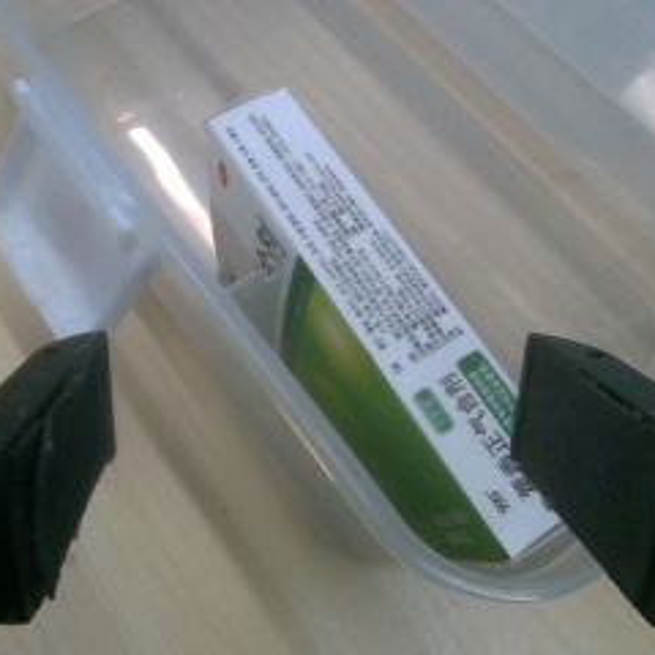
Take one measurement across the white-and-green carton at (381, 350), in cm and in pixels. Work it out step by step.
Physical span ≈ 13.7 cm
Endpoints: (208, 123), (529, 544)
Span in the image = sqrt((529 - 208)^2 + (544 - 123)^2) = 529 px
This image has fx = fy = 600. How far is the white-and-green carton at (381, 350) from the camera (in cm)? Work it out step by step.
Depth = focal length * physical span / span in the image = 600 * 13.7 / 529 = 15.5 cm
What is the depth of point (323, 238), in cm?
15.8
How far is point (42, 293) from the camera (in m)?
0.196
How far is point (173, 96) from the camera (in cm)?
30.0
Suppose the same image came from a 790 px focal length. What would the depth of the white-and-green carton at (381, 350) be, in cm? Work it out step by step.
Depth = focal length * physical span / span in the image = 790 * 13.7 / 529 = 20.5 cm
